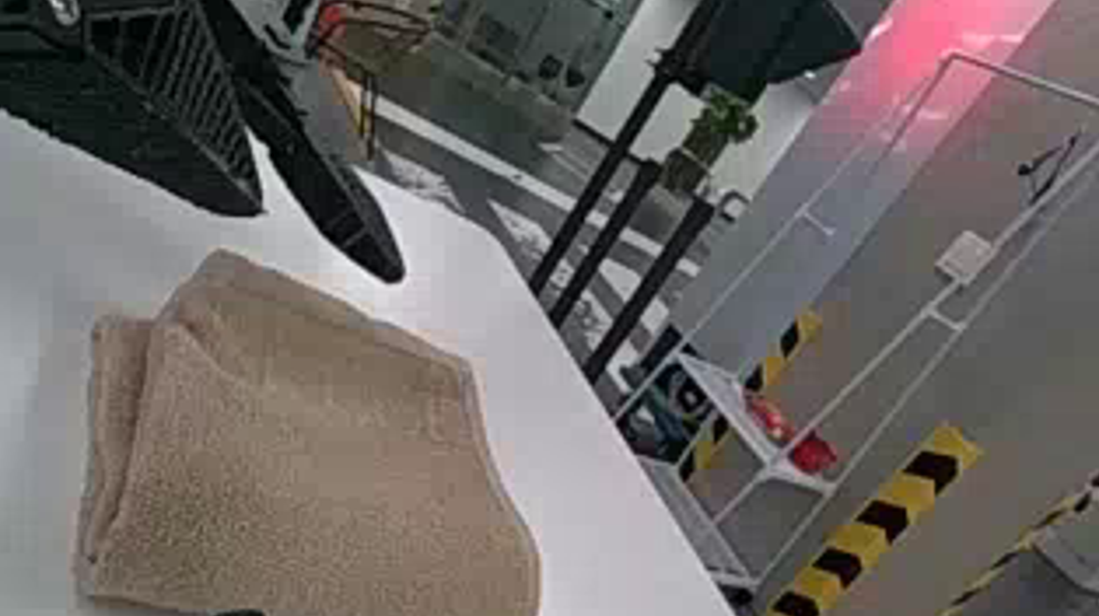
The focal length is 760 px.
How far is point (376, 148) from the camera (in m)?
4.051
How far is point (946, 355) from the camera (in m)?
2.039
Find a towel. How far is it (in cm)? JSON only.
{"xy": [295, 495], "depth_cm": 29.0}
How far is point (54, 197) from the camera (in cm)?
45.9
